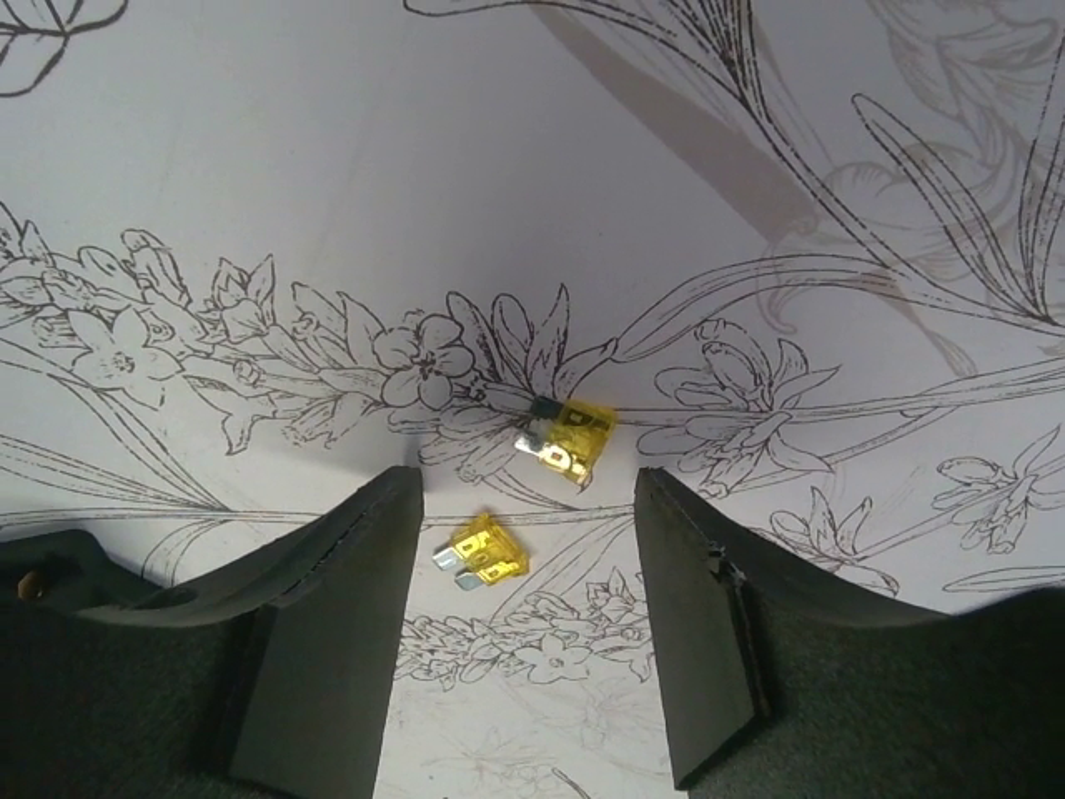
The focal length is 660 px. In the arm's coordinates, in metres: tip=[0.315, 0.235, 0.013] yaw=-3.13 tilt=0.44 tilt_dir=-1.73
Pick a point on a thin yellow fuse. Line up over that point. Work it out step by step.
Thin yellow fuse: at (486, 556)
Where the gripper would land: (511, 473)
Offset right in the picture ≈ -0.006 m
Offset up in the picture ≈ -0.023 m
Picture right, in the arm's axes = (cos(yaw), sin(yaw)) = (cos(-3.13), sin(-3.13)) = (-1.000, -0.012)
Picture up, in the arm's axes = (-sin(yaw), cos(yaw)) = (0.012, -1.000)
Move = offset right · picture right + offset up · picture up = -0.006 · (-1.000, -0.012) + (-0.023) · (0.012, -1.000) = (0.006, 0.023) m
New position = tip + move = (0.315, 0.235) + (0.006, 0.023) = (0.321, 0.258) m
Distance to move = √(0.006² + 0.023²) = 0.024 m
Lined up already (within 0.02 m)? 0.024 ≥ 0.02, so no
